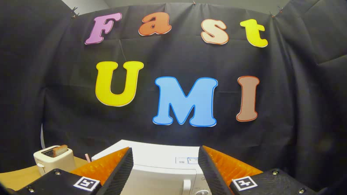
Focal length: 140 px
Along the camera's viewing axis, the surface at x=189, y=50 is 79 centimeters out.
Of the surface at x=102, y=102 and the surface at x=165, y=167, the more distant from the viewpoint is the surface at x=102, y=102.
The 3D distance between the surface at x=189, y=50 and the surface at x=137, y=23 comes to 44 centimeters.
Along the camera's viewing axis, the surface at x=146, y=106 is 76 centimeters out.
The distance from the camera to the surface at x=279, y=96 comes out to 71 centimeters.
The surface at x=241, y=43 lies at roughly 78 centimeters from the camera.
